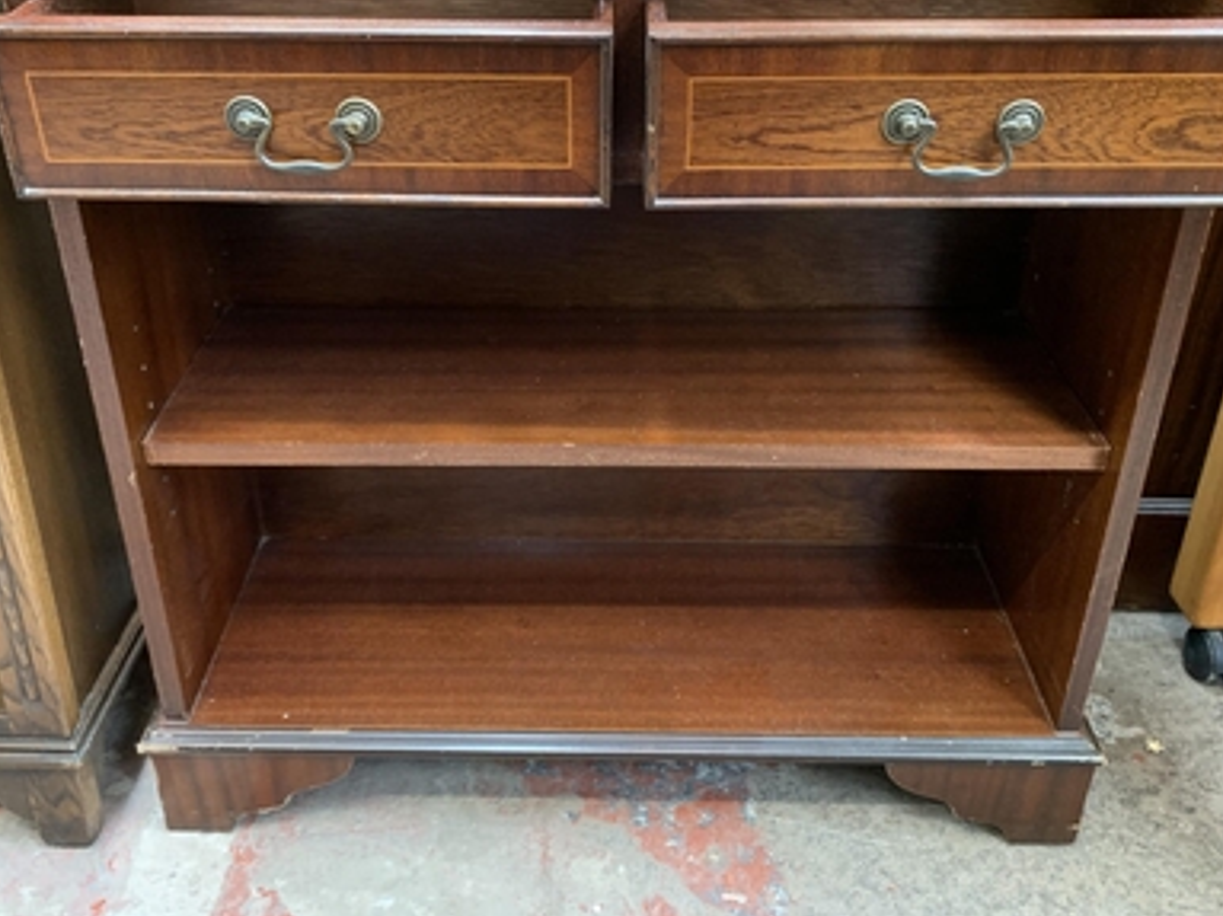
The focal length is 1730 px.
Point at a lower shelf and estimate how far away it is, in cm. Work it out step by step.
Position in the image: (621, 649)
Opposite edges: (218, 649), (1017, 649)
Apparent size = 1017 - 218 = 799 px
Actual size ≈ 73.2 cm
Depth = focal length · actual size / apparent size = 1730 · 73.2 / 799 = 158.5 cm
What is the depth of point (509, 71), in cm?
119.1
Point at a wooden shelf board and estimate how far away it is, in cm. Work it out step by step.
Position in the image: (614, 397)
Opposite edges: (174, 397), (1074, 397)
Apparent size = 1074 - 174 = 900 px
Actual size ≈ 75.5 cm
Depth = focal length · actual size / apparent size = 1730 · 75.5 / 900 = 145.1 cm
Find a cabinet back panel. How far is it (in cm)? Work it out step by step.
Position in the image: (624, 256)
Opposite edges: (221, 256), (1020, 256)
Apparent size = 1020 - 221 = 799 px
Actual size ≈ 72.4 cm
Depth = focal length · actual size / apparent size = 1730 · 72.4 / 799 = 156.8 cm
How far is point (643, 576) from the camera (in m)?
1.670
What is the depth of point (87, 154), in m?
1.225
